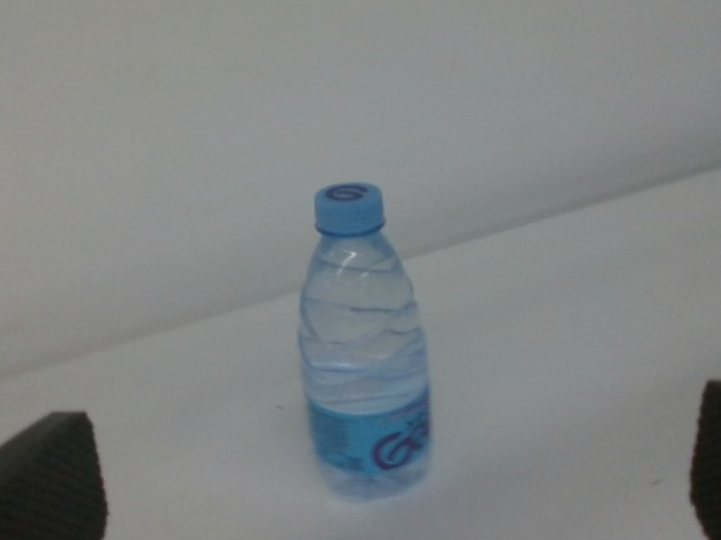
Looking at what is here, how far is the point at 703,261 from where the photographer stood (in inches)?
23.17

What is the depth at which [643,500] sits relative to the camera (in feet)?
1.251

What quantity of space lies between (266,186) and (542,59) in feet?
0.905

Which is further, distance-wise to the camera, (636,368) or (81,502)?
(636,368)

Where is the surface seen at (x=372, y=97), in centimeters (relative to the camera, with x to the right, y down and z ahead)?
(1.0, -14.2, 62.5)

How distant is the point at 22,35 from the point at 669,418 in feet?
1.515

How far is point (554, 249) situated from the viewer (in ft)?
2.066

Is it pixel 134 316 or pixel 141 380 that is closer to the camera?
pixel 141 380

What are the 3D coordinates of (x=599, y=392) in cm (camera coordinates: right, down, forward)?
(14.5, 7.4, 46.1)

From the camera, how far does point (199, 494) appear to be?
0.414 metres

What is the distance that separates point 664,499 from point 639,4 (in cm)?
49.1

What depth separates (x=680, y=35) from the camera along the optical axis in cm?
73.2

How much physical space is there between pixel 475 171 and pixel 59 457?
62.3 centimetres

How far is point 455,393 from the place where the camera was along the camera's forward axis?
471 millimetres

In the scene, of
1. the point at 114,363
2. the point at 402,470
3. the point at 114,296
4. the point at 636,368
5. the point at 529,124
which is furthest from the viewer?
the point at 529,124

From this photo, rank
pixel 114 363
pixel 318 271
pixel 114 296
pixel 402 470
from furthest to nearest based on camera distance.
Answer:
pixel 114 296 → pixel 114 363 → pixel 402 470 → pixel 318 271

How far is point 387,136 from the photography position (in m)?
0.646

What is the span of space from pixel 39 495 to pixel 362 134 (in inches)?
21.80

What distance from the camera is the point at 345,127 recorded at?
0.626 metres

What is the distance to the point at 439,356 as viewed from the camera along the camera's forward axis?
1.668ft

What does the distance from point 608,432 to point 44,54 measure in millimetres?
426

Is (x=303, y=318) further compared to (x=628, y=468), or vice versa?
(x=628, y=468)

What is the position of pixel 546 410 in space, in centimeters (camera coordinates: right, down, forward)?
(11.0, 8.4, 45.1)
